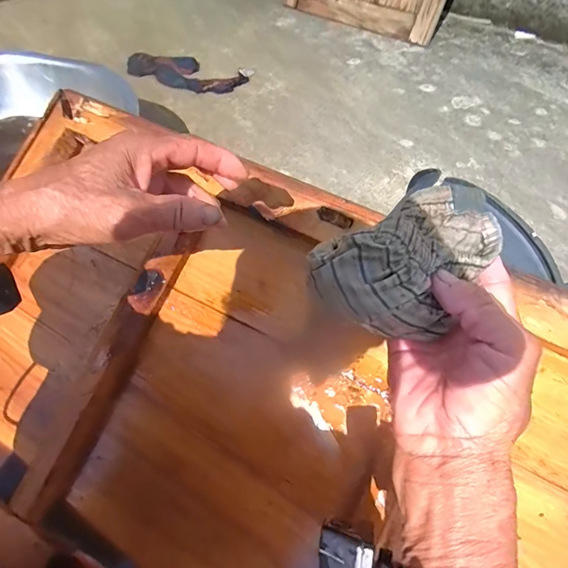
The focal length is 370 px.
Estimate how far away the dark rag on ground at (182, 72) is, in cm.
92.6
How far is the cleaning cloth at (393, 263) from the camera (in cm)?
21.1
